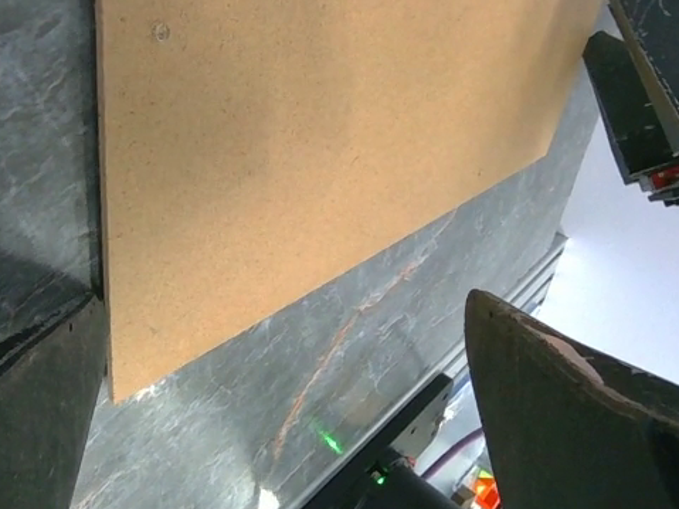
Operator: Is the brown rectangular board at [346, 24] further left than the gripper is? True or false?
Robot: False.
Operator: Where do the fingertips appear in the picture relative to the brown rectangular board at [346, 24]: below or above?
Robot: Below.
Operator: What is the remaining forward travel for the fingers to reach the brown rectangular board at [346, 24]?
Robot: 7.5 centimetres.
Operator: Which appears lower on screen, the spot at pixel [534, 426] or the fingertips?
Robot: The spot at pixel [534, 426].
